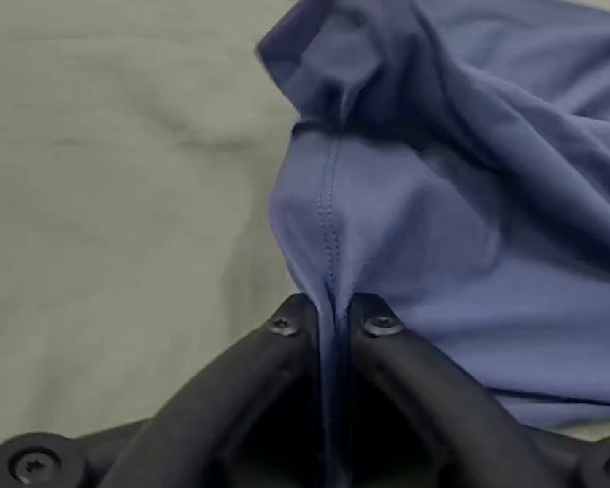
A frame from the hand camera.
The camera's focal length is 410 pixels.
The spot at pixel (230,368) is at a depth of 8.4 centimeters.
The range from the camera to the spot at pixel (59,122) is 19.5 centimeters.
The 3D distance between the spot at pixel (403,303) and the spot at pixel (2,236) comes to 18.2 centimeters.
The camera sees the spot at pixel (2,236) at a depth of 17.0 centimeters.
The spot at pixel (201,324) lies at roughly 15.5 centimeters from the camera.
The estimated depth of the spot at pixel (543,246) from the camera is 15.1 centimeters.
The z-distance from the camera to the spot at pixel (403,303) is 14.2 centimeters.
